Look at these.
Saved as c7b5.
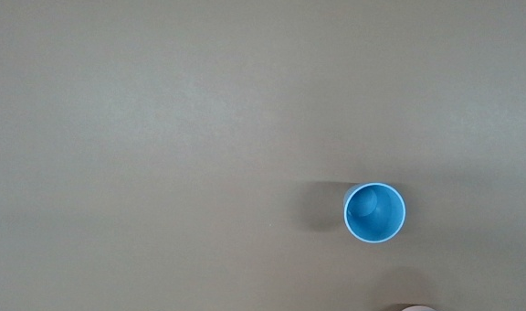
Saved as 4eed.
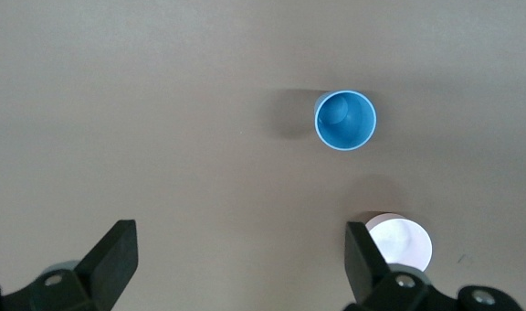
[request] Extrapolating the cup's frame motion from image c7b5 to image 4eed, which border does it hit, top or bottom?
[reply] Top.
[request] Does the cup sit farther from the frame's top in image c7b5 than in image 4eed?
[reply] Yes.
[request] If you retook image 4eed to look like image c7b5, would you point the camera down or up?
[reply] Up.
